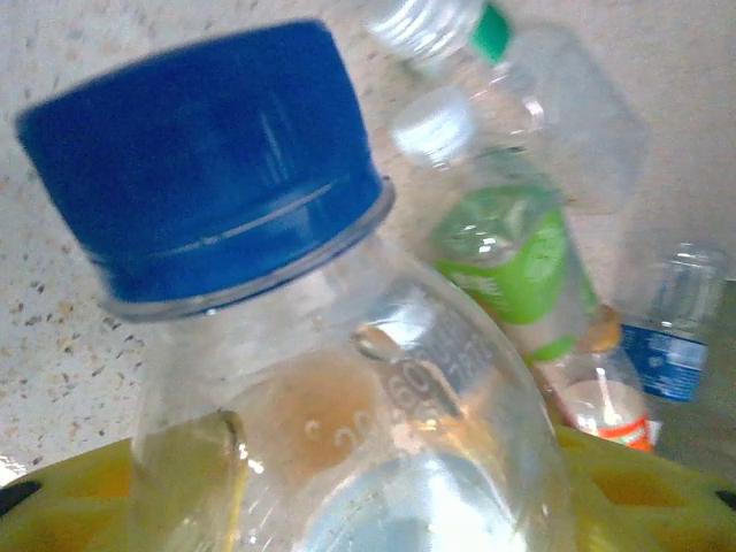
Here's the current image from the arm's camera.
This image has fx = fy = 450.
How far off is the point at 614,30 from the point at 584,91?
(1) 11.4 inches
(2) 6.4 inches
(2)
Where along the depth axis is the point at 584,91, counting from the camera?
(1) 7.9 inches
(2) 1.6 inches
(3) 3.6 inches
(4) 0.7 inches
(1)
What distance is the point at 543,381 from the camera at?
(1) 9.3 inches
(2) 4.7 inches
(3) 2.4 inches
(1)
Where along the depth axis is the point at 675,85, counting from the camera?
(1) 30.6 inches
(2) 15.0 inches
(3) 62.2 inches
(2)
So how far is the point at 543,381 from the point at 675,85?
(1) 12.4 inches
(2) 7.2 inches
(1)
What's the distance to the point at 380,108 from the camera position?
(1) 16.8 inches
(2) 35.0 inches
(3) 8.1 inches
(3)
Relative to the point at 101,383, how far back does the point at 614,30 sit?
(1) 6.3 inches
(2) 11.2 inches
(1)
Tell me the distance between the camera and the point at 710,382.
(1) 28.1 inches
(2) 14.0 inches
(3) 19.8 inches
(2)
